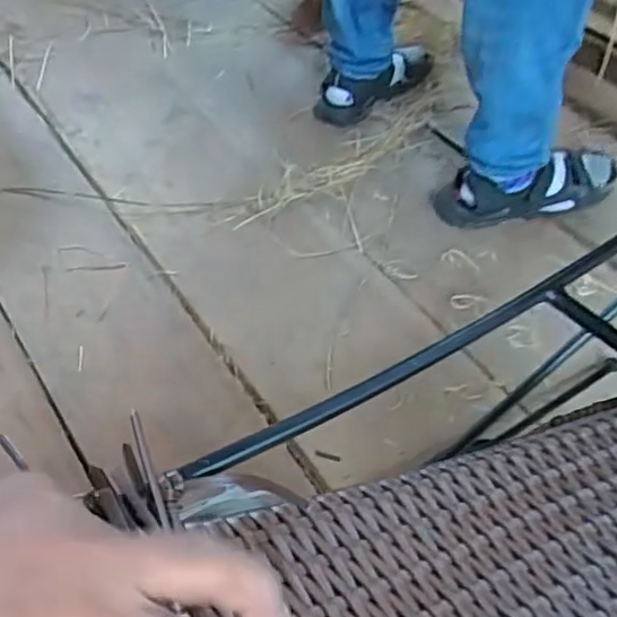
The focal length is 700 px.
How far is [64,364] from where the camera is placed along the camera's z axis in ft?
3.429

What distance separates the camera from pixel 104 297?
1113 millimetres

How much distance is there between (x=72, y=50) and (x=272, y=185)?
608 millimetres

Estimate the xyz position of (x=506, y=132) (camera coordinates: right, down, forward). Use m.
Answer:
(0.277, -0.255, 1.202)

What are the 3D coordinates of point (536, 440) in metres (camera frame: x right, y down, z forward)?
(0.133, 0.085, 0.473)

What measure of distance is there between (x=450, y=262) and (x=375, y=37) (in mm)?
473

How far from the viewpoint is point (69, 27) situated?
5.486 feet

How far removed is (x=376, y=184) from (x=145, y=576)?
120.5 cm

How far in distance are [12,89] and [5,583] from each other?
153.8 cm

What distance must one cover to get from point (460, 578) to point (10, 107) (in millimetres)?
1382

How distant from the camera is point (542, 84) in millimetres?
1155

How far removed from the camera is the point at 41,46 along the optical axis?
5.097 ft

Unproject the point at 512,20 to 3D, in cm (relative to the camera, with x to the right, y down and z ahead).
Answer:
(26.0, -39.0, 112.5)

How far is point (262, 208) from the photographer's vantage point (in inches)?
49.74

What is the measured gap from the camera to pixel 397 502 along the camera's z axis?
406 millimetres

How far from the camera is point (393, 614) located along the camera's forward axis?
1.134 feet

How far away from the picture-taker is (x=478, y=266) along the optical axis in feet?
4.020

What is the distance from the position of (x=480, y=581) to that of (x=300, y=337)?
2.413ft
